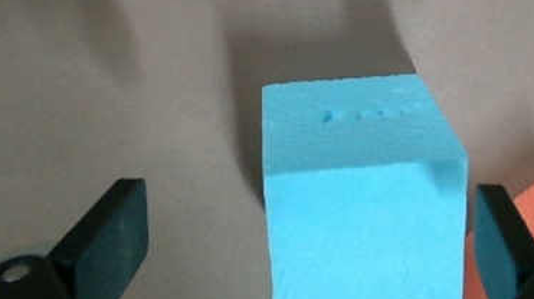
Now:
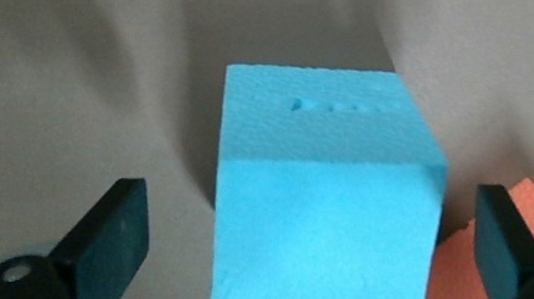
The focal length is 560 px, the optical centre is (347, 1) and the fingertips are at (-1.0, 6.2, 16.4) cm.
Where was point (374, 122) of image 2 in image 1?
[399, 125]
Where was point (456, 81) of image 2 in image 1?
[479, 87]
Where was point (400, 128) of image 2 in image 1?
[423, 127]
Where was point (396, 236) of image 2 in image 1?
[425, 225]
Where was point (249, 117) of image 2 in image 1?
[286, 133]
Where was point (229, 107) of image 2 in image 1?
[267, 126]
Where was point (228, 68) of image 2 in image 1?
[263, 89]
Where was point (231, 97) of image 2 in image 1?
[268, 116]
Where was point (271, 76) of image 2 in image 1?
[302, 92]
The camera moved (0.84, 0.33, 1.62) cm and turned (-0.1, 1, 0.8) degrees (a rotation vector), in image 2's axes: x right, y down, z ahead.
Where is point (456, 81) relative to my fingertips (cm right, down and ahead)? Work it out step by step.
Same point in image 1: (479, 87)
Lens distortion: small
With the camera's turn undone = (479, 87) rotated by (0.1, -1, -0.8) degrees = (470, 84)
Disparity in x = 470 - 456 = 14 px
Pixels from centre = 470 - 347 = 123 px
Depth = (focal length · move right - pixels from centre · move ahead) / disparity = (560 · 0.84 - 123 · 1.62) / 14 = (470.4 - 199.26) / 14 = 271.14 / 14 = 19.4 cm
Right of the camera = (x - centre x) · depth / focal length = (456 - 347) · 19.4 / 560 = 3.8 cm
Down from the camera = (y - centre y) · depth / focal length = (81 - 1) · 19.4 / 560 = 2.8 cm
Offset = (right, down, depth) - fingertips = (3.8, 2.8, 19.4) - (-1.0, 6.2, 16.4) = (4.8, -3.4, 3.0) cm
Would closing now pinch that exact spot? no
